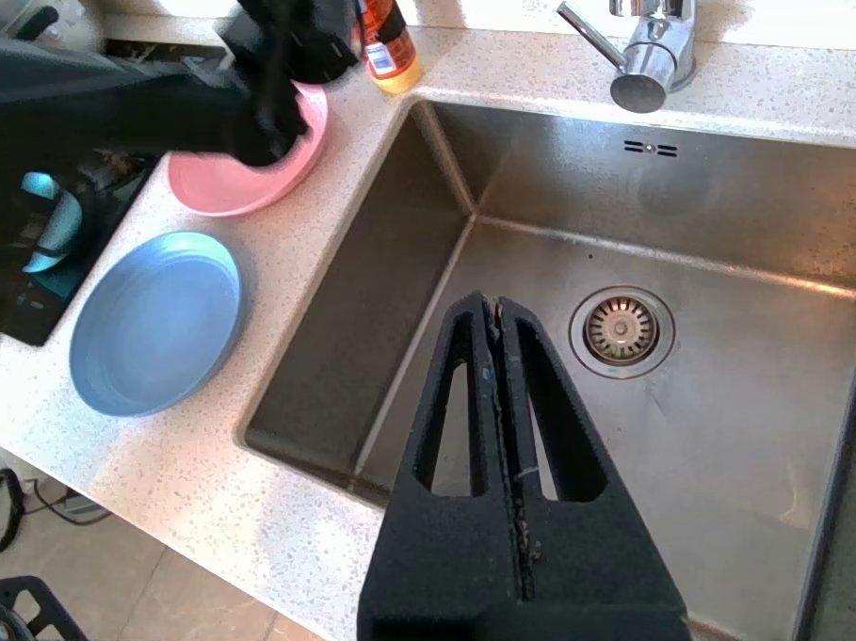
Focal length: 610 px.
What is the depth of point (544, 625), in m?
0.064
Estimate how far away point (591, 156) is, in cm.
60.4
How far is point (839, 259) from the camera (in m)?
0.579
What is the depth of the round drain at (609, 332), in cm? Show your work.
Physical span ≈ 11.0 cm
Endpoints: (571, 332), (673, 332)
Apparent span = 673 − 571 = 102 px
Distance from the camera = focal length × physical span ÷ apparent span = 610 × 11.0 ÷ 102 = 65.8 cm
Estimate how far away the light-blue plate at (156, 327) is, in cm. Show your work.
Physical span ≈ 19.6 cm
Endpoints: (88, 404), (226, 249)
Apparent span = √((226 − 88)² + (404 − 249)²) = 208 px
Distance from the camera = focal length × physical span ÷ apparent span = 610 × 19.6 ÷ 208 = 57.5 cm
